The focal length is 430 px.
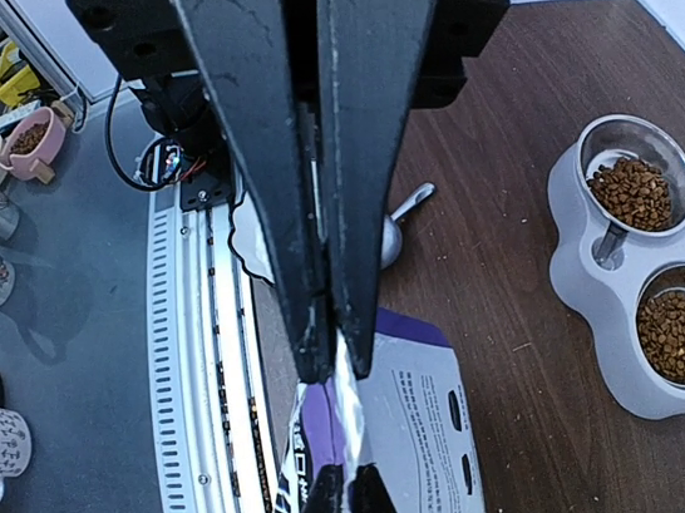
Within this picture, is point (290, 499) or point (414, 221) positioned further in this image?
point (414, 221)

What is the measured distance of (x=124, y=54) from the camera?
8.7cm

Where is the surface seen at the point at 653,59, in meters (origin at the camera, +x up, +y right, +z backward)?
(0.294, 0.465, -0.471)

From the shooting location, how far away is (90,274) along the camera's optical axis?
18.78 inches

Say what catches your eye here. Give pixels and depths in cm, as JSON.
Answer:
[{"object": "grey double-bowl feeder", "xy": [581, 296], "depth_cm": 34.6}, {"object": "bag", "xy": [430, 447], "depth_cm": 13.9}]

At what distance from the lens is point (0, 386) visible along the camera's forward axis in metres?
0.43

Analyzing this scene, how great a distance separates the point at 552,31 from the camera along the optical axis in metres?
0.52

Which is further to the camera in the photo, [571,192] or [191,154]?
[191,154]

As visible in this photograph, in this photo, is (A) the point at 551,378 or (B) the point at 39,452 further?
(B) the point at 39,452

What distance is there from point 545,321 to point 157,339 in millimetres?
395

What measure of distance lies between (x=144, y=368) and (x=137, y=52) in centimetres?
40.2

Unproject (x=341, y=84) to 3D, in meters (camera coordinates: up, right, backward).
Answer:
(0.028, 0.000, -0.065)

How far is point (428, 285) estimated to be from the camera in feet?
1.32

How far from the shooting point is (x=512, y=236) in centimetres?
40.5

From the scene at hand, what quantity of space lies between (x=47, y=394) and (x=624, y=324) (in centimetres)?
62.5

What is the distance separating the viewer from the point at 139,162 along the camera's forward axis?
0.54 m

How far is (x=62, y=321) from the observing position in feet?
1.50

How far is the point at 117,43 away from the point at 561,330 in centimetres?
39.7
